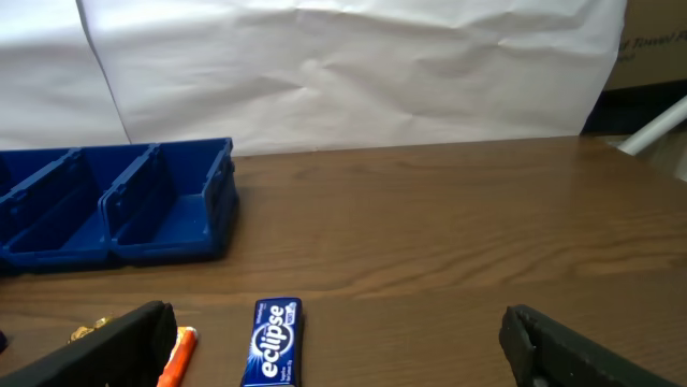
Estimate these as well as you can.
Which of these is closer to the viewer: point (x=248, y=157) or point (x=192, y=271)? Point (x=192, y=271).
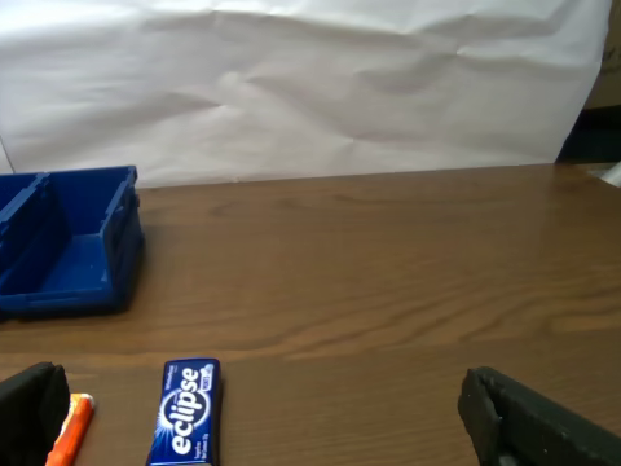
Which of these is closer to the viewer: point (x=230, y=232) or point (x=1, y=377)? Point (x=1, y=377).
